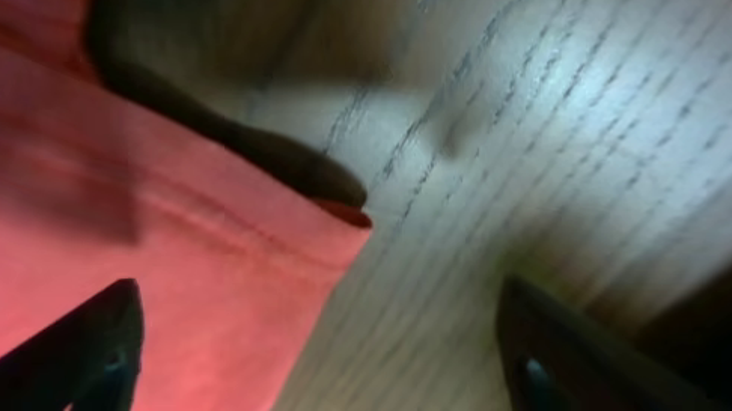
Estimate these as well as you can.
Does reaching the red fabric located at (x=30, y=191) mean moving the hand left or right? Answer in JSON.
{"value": "left"}
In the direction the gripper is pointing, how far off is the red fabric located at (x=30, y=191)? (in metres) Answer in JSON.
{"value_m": 0.029}
